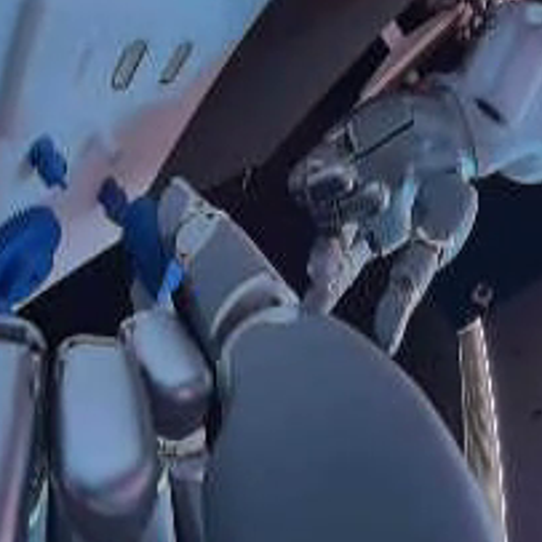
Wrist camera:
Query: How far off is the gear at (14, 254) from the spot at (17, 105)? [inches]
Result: ~3.2 inches
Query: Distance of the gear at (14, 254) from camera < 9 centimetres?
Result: no
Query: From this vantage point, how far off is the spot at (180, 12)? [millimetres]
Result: ~150 millimetres
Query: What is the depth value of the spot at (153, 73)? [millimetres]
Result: ~169 millimetres
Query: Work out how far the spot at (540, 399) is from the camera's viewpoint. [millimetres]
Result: ~1814 millimetres
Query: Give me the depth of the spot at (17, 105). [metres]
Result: ~0.108 metres
